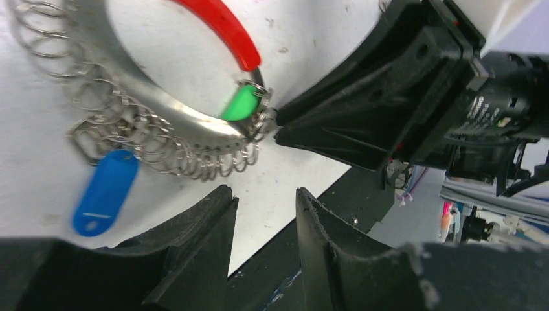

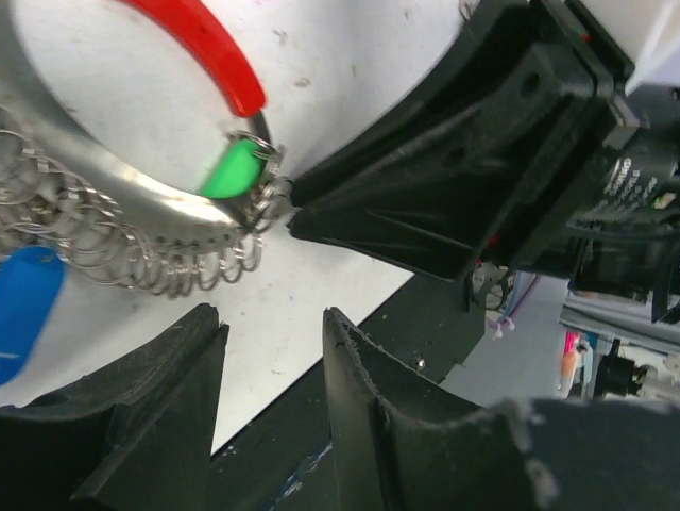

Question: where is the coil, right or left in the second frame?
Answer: left

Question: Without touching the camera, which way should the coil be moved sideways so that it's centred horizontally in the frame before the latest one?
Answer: right

